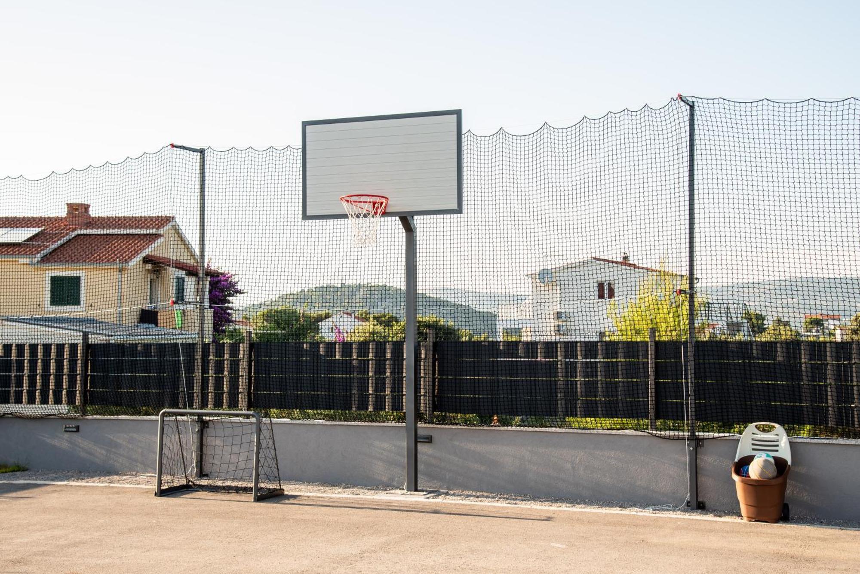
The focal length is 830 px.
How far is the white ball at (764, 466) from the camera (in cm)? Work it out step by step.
Opposite edges: (747, 469), (777, 469)
True size: about 25.9 cm
Size in pixels = 777 - 747 = 30 px
Depth = focal length * true size / size in pixels = 830 * 25.9 / 30 = 716.6 cm
